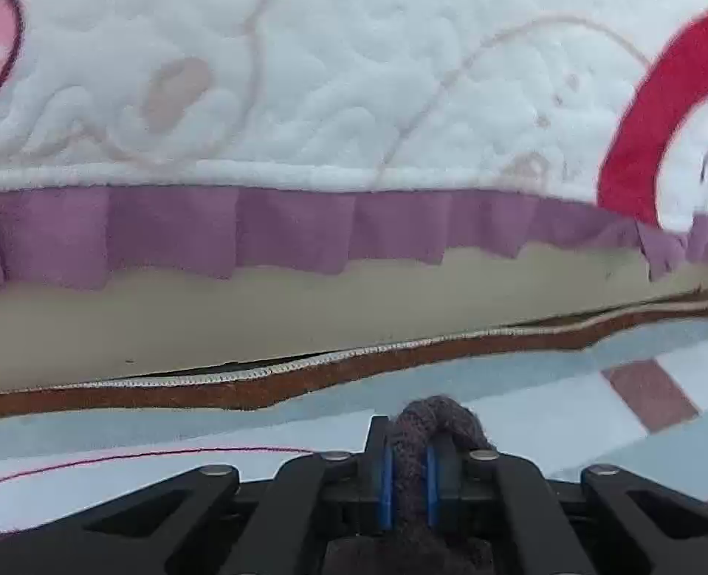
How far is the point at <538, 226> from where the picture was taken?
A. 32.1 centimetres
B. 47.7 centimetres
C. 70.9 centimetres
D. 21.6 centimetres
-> A
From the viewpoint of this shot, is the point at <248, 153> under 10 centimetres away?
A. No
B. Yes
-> A
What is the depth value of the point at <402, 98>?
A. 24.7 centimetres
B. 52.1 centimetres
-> A
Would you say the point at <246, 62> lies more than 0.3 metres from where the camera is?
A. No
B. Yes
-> A
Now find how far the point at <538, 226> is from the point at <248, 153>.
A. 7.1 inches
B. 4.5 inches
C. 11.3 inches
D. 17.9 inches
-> A
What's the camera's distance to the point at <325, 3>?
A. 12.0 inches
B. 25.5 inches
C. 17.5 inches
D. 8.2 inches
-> D
